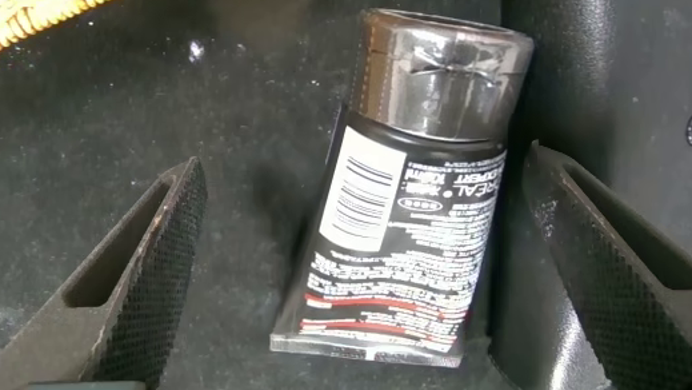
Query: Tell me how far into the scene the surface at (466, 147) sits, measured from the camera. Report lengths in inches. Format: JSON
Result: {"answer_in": 4.3}
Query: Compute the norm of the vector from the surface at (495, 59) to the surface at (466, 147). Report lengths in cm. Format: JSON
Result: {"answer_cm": 2.2}
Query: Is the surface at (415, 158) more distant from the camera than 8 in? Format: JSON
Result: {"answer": false}
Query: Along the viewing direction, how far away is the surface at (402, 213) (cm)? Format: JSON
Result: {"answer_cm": 12.1}
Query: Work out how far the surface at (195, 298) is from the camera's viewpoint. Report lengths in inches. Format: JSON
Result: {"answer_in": 6.5}
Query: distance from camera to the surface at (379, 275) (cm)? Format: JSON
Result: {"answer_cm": 14.1}
